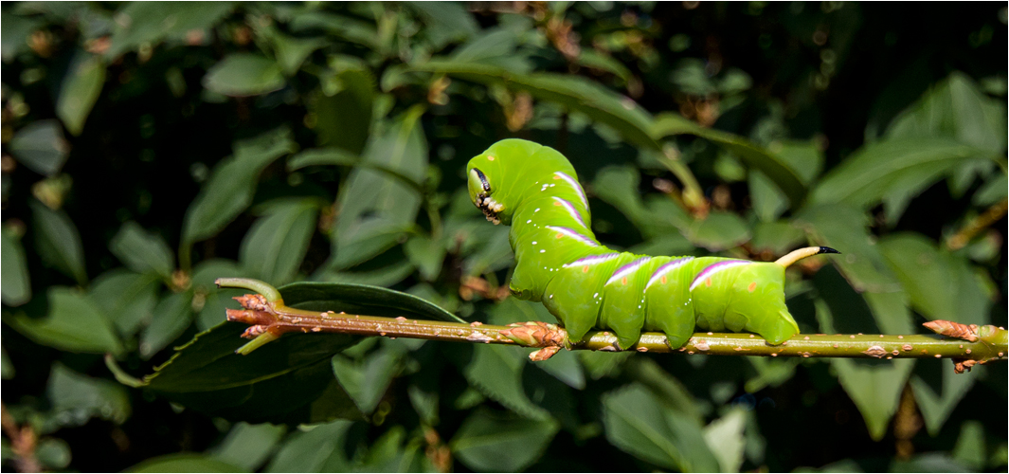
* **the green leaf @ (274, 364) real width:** 2.2 centimeters
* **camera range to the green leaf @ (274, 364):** 14.2 centimeters
